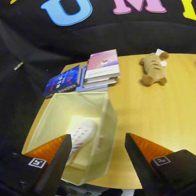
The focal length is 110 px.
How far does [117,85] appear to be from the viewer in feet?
1.74

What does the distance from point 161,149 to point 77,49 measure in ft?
2.72

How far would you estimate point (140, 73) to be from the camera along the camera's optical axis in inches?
20.97

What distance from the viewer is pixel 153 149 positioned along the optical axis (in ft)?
0.31

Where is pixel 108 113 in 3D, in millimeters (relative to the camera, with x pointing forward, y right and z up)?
(278, 28, -47)

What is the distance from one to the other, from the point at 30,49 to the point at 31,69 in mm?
223

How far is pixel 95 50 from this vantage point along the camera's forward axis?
2.358 feet

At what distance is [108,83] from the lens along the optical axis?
498 millimetres

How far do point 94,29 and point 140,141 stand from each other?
2.392ft

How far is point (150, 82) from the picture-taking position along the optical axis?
1.417ft

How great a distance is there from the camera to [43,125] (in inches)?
11.59

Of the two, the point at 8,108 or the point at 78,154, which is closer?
the point at 78,154

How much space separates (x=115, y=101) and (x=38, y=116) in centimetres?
47.4

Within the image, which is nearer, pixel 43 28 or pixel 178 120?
pixel 178 120

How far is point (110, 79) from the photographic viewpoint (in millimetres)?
484

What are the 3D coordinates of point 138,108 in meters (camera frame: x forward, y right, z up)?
(0.408, 0.161, -0.049)

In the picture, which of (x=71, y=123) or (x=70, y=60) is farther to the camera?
(x=70, y=60)

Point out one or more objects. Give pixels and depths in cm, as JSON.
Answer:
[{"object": "table", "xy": [159, 109], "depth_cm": 37.0}, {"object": "open storage box", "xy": [106, 126], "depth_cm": 26.5}]
